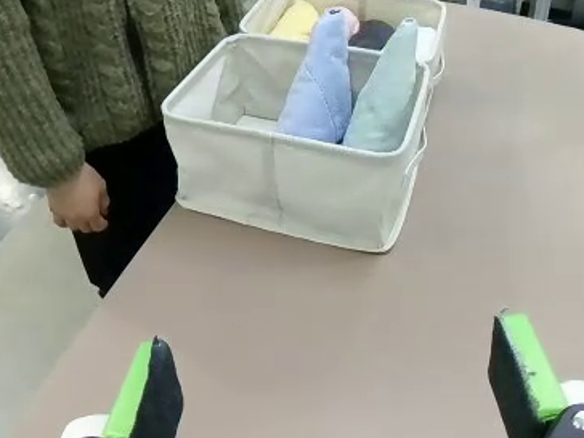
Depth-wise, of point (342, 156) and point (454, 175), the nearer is point (342, 156).
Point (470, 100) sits 893 mm from the camera.
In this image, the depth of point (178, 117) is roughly 622 mm.
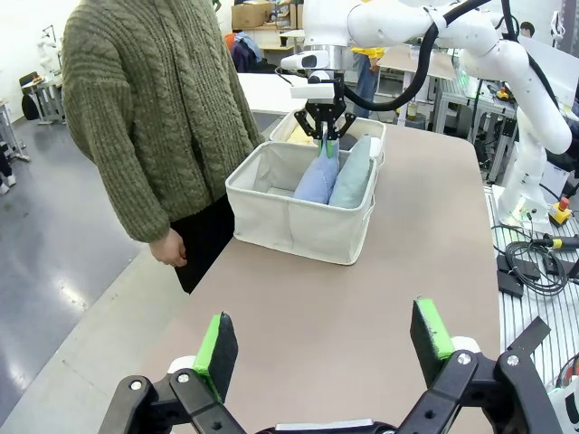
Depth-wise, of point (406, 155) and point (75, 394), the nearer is point (406, 155).
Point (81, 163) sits 2919 mm from the camera.
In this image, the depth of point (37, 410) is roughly 1074 mm.
